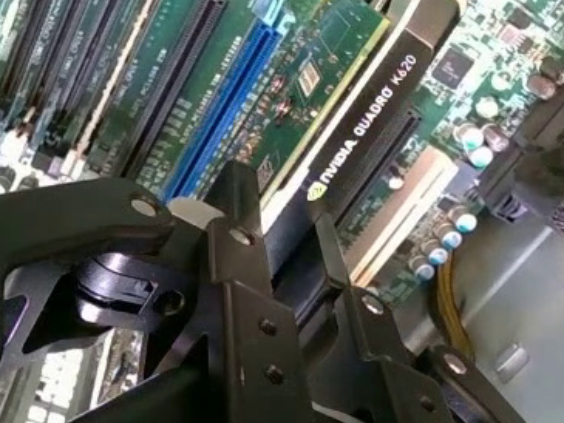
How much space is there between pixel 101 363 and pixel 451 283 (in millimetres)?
147

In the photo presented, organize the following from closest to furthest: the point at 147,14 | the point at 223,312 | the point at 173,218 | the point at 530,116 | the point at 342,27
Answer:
1. the point at 223,312
2. the point at 173,218
3. the point at 342,27
4. the point at 147,14
5. the point at 530,116

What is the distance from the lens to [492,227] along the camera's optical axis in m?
0.253

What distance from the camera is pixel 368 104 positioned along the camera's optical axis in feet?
0.417

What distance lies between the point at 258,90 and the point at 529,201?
0.320 feet

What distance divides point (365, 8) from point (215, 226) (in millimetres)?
57

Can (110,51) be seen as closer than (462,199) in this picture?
Yes

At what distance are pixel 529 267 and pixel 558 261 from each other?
0.039ft

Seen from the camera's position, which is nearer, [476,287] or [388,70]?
[388,70]

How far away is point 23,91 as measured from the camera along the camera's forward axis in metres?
0.208

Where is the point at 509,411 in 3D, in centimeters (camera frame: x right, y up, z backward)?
(4.1, -3.7, -11.2)

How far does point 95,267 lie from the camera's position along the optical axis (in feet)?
0.327

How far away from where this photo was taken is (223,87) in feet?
0.717

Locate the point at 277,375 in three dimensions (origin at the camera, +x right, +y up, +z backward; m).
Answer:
(-0.001, -0.022, -0.082)

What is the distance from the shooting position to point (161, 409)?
0.247ft

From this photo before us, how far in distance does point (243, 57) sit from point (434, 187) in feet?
0.280

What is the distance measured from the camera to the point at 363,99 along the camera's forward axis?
4.99 inches

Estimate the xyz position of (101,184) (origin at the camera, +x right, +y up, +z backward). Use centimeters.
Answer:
(-3.2, 0.5, -10.7)

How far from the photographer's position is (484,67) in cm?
22.7

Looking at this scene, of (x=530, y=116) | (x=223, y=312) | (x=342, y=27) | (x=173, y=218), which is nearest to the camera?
(x=223, y=312)

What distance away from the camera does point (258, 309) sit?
9.3cm

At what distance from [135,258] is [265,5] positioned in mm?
132
